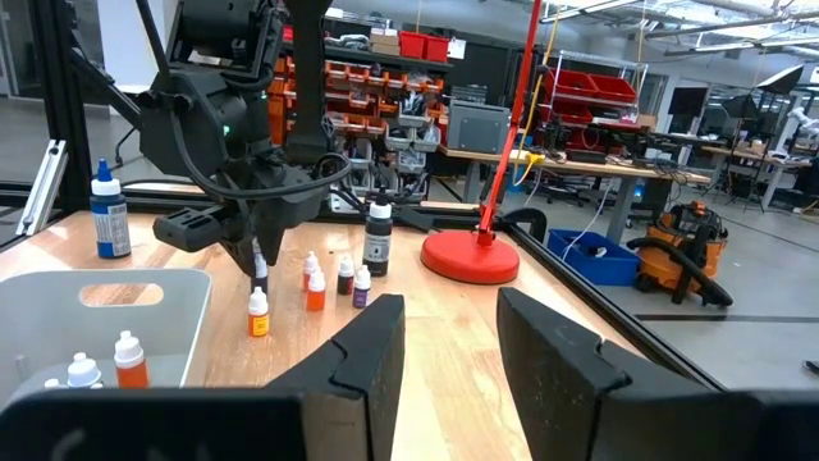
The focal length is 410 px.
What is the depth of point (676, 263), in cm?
269.7
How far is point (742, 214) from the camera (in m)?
5.088
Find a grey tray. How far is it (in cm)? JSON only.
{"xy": [53, 327], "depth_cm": 31.8}
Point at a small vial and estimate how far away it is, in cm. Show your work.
Location: (316, 288)
Edge pixels: (314, 311), (318, 270)
Span in the image = √((318 - 314)² + (311 - 270)²) = 41 px
Physical span ≈ 4.4 cm
Depth = focal length × physical span / span in the image = 410 × 4.4 / 41 = 44.0 cm
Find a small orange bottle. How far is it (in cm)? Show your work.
Location: (257, 307)
Edge pixels: (258, 287), (258, 336)
Span in the image = 336 - 287 = 49 px
Physical span ≈ 4.6 cm
Depth = focal length × physical span / span in the image = 410 × 4.6 / 49 = 38.5 cm
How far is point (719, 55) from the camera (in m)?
4.968
